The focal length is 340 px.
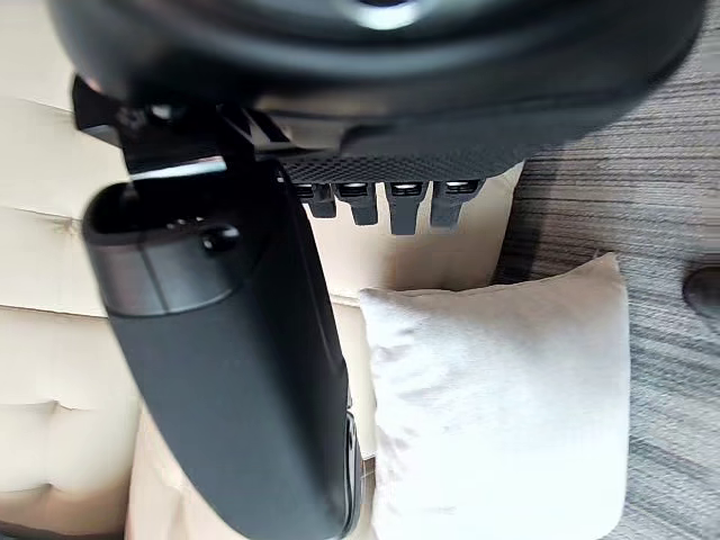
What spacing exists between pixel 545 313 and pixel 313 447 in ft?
1.246

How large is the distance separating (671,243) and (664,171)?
10.3 centimetres

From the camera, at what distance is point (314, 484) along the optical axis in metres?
0.062

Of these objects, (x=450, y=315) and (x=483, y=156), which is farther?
(x=450, y=315)

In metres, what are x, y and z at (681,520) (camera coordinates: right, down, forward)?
(0.413, 0.323, 0.429)

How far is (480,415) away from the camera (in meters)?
0.286

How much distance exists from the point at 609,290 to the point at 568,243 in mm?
106

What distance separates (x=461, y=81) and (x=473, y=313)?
0.966 feet

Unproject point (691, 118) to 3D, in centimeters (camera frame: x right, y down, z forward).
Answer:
(44.5, -21.5, 45.6)

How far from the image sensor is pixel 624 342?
1.409 feet

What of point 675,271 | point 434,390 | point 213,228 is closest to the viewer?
point 213,228

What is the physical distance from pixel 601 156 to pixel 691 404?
369 mm

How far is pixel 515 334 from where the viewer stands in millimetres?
330

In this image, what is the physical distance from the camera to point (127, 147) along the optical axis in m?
0.049

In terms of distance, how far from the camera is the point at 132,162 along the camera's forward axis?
50 mm

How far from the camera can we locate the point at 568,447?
340 millimetres

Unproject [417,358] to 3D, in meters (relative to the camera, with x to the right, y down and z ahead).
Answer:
(0.041, 0.068, 0.274)

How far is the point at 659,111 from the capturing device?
48.1 cm

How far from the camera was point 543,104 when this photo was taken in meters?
0.048

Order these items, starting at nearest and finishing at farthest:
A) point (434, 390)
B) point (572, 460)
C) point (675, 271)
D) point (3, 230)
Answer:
point (434, 390) → point (572, 460) → point (675, 271) → point (3, 230)

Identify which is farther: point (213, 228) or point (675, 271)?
point (675, 271)

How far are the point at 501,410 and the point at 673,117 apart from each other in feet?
1.627
